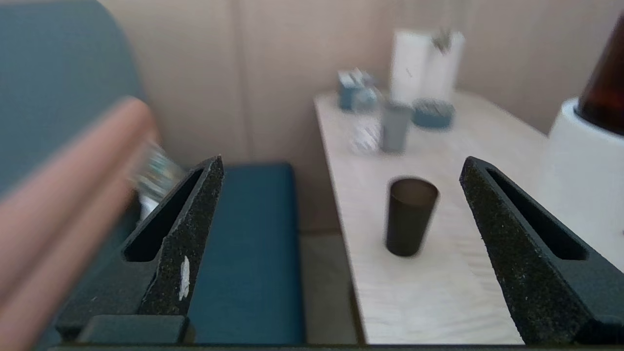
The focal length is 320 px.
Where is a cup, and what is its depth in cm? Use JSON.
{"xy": [411, 214], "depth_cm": 45.5}
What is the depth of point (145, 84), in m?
1.122
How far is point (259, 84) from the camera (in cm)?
119.1
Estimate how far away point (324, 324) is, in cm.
116.2
